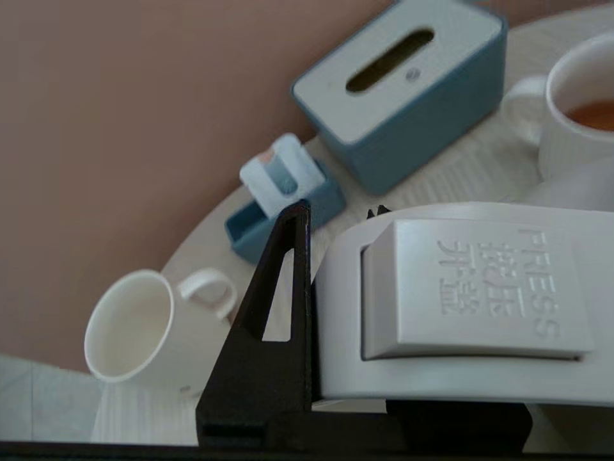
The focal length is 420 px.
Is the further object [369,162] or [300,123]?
[300,123]

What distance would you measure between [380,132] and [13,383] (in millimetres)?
1902

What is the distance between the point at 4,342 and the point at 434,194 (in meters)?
0.59

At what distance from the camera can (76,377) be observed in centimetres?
152.4

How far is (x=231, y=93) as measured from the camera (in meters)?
0.42

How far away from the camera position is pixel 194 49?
375mm

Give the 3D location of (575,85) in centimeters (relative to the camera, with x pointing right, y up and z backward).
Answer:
(20.6, 11.1, -31.8)

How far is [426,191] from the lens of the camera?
0.41 metres

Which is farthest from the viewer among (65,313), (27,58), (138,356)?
(65,313)

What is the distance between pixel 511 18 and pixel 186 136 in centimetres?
40.7

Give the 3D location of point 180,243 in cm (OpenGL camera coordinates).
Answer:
(-16.6, -1.7, -55.0)

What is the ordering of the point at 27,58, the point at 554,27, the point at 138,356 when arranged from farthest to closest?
the point at 554,27 → the point at 138,356 → the point at 27,58

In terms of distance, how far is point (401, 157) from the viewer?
1.304ft

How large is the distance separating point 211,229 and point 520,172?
1.084 ft

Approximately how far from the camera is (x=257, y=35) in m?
0.39

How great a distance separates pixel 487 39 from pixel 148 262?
462 millimetres

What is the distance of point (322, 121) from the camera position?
379mm

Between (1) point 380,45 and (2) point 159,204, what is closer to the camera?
(1) point 380,45

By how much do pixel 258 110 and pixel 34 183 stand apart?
23.5 centimetres

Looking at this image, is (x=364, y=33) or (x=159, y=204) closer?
(x=364, y=33)

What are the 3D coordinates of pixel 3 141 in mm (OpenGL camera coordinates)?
(-268, 78, -366)

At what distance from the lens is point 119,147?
41.5cm

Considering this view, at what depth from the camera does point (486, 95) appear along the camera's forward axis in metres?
0.39
